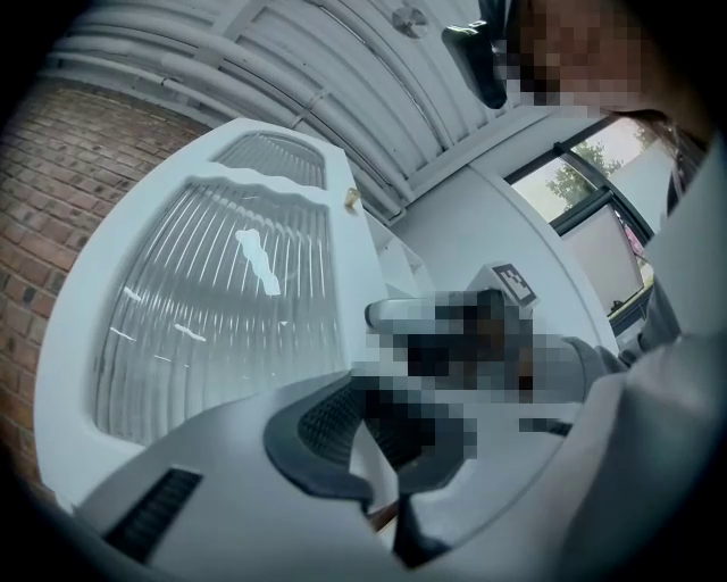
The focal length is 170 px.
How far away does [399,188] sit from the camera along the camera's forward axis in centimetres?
114.8

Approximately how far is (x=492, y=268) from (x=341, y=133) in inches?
43.83

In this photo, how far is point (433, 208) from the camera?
4.540ft

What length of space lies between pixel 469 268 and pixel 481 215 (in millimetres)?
444

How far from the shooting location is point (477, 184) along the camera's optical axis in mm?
1140

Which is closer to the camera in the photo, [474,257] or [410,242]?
[474,257]

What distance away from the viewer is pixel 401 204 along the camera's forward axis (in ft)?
4.393

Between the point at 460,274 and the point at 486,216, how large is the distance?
494mm

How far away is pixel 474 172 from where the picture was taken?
1.177 metres

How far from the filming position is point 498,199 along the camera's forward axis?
100.2cm

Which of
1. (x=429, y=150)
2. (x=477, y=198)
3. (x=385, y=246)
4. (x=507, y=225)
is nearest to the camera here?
(x=385, y=246)

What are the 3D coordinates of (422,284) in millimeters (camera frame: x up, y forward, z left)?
(21, 895, -319)

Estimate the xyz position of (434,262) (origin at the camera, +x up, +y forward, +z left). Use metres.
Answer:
(0.204, 1.242, -0.546)

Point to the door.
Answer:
(226, 306)

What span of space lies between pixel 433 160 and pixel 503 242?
3.411 ft

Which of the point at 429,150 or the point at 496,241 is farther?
the point at 429,150

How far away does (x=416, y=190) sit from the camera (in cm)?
142.6

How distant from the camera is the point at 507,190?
0.958 metres
